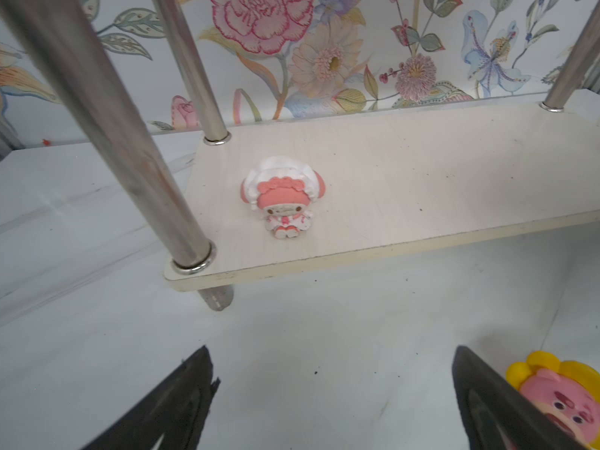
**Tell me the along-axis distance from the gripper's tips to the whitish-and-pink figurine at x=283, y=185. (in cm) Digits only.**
9.7

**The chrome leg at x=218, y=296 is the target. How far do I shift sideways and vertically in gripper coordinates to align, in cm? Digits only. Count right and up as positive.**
[-10.1, -6.9]

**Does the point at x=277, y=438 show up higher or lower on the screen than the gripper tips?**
lower

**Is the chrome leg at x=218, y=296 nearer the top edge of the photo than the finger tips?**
yes

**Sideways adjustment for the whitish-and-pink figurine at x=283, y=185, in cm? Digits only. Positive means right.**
-3.3

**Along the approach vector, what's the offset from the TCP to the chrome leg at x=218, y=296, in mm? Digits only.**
107

